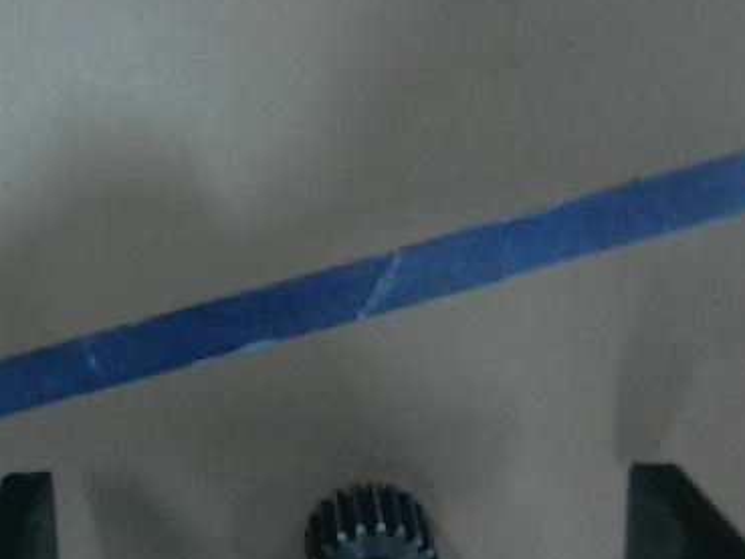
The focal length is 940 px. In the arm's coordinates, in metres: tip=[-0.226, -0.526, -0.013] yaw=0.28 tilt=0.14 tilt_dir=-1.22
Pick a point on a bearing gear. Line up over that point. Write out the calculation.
Bearing gear: pixel (370, 551)
Spot straight below the gripper: (334, 488)
Error right in the image: about 0.005 m
Error up in the image: about -0.005 m
Image right, in the arm's axes = (cos(yaw), sin(yaw)) = (cos(0.28), sin(0.28)) = (0.961, 0.276)
Image up, in the arm's axes = (-sin(yaw), cos(yaw)) = (-0.276, 0.961)
Move = error right * image right + error up * image up = 0.005 * (0.961, 0.276) + (-0.005) * (-0.276, 0.961) = (0.006, -0.003) m
Goal = tip + move = (-0.226, -0.526) + (0.006, -0.003) = (-0.220, -0.529) m
Distance to move = sqrt(0.006^2 + (-0.003)^2) = 0.007 m
Lined up to begin with (within 0.02 m)? 0.007 < 0.02, so yes
